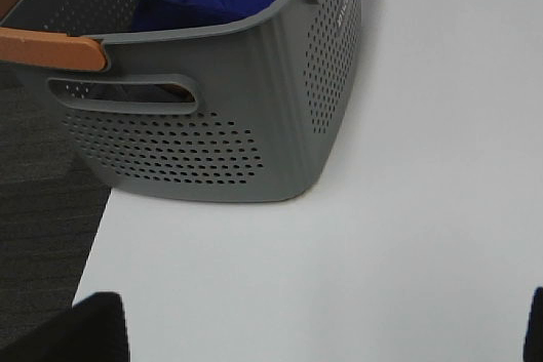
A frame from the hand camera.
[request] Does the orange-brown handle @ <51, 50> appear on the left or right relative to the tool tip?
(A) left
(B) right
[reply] A
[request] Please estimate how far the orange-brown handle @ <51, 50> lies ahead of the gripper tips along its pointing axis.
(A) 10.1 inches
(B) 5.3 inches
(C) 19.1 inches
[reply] A
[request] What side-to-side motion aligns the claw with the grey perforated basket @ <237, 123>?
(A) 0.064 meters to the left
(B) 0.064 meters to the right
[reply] A
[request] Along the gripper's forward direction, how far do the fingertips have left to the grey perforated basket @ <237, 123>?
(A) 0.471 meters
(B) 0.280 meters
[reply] B
